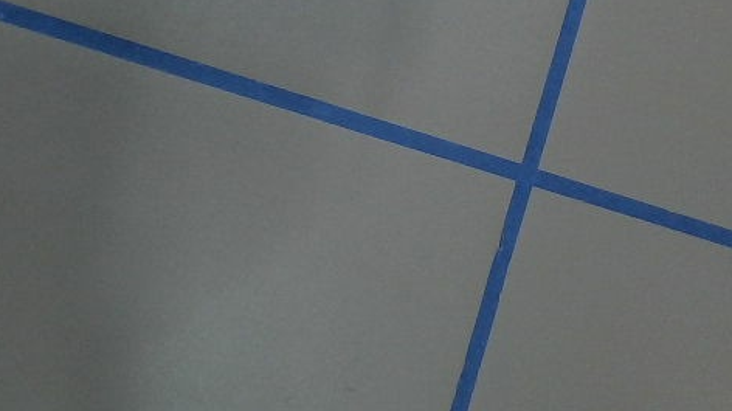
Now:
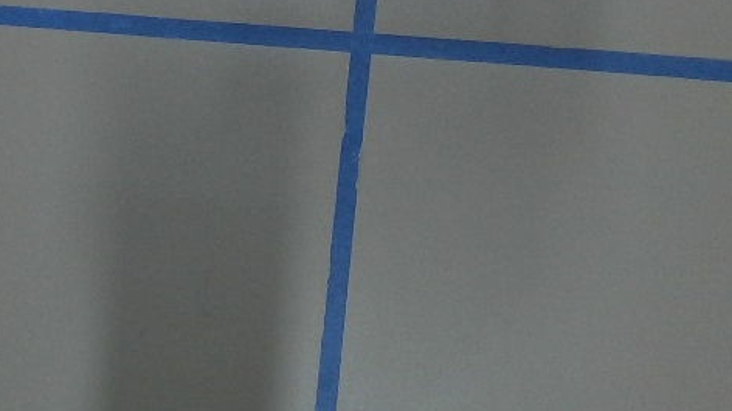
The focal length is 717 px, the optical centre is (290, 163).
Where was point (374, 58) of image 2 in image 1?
[534, 189]
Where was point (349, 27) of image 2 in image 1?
[519, 159]
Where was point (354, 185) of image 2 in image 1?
[496, 294]
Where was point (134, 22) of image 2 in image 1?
[335, 112]
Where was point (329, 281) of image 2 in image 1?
[461, 374]
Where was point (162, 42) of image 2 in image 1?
[357, 136]
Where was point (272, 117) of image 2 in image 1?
[440, 223]
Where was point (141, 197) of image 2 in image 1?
[311, 274]
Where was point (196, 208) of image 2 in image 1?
[359, 292]
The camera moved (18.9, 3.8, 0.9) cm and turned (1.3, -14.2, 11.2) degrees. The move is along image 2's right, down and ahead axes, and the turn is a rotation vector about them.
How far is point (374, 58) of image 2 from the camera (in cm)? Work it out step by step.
In image 1: (534, 189)
Lens distortion: small
Without the rotation = (534, 189) rotated by (-1.3, 14.2, -11.2) degrees = (757, 137)
Parallax in x = 757 − 374 = 383 px
Pixels from centre = 757 − 290 = 467 px
Depth = (focal length × move right − pixels from centre × move ahead) / parallax = (717 × 18.9 − 467 × 0.9) / 383 = (13551.3 − 420.3) / 383 = 13131 / 383 = 34.3 cm
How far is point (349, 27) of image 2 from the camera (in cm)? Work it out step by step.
In image 1: (519, 159)
Lens distortion: small
Without the rotation = (519, 159) rotated by (-1.3, 14.2, -11.2) degrees = (731, 107)
Parallax in x = 731 − 349 = 382 px
Pixels from centre = 731 − 290 = 441 px
Depth = (focal length × move right − pixels from centre × move ahead) / parallax = (717 × 18.9 − 441 × 0.9) / 382 = (13551.3 − 396.9) / 382 = 13154.4 / 382 = 34.4 cm
